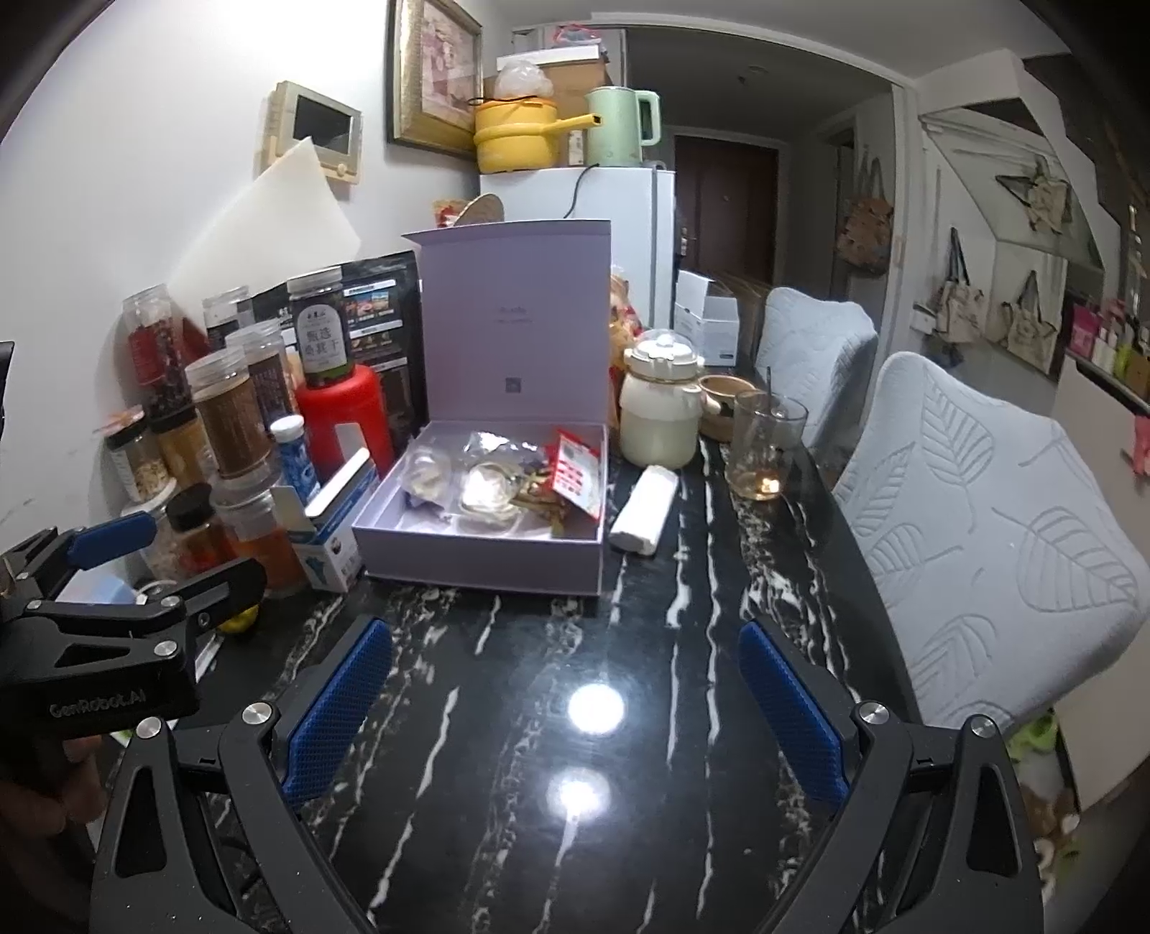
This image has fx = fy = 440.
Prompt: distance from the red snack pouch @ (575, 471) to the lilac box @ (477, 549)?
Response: roughly 0.124 metres

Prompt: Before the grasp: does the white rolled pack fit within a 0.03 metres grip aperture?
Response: no

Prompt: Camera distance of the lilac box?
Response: roughly 0.355 metres

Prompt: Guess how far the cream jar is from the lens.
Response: roughly 0.481 metres

